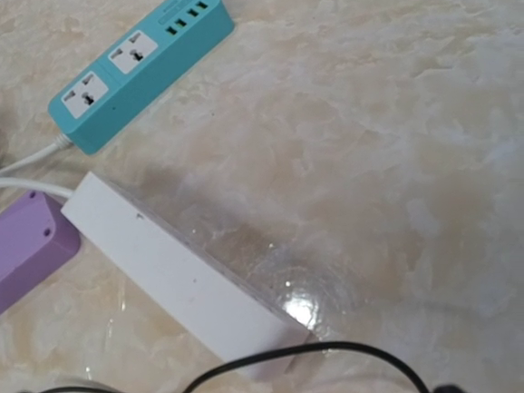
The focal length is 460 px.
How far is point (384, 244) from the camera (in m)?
0.25
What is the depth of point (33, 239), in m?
0.29
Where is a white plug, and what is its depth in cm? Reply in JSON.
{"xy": [227, 318], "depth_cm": 20.5}
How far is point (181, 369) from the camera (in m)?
0.25
